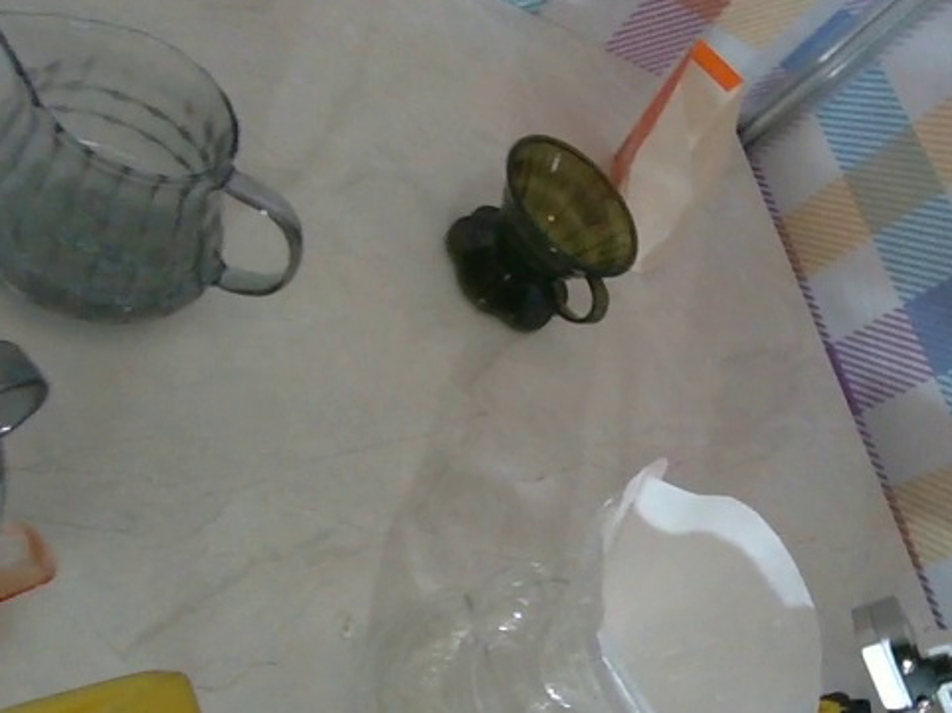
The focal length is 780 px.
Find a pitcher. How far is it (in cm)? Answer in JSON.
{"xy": [94, 173], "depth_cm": 28.9}
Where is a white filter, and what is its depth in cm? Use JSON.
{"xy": [709, 644], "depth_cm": 26.6}
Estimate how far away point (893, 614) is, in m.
0.356
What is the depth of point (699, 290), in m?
0.715
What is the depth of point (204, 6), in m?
0.470
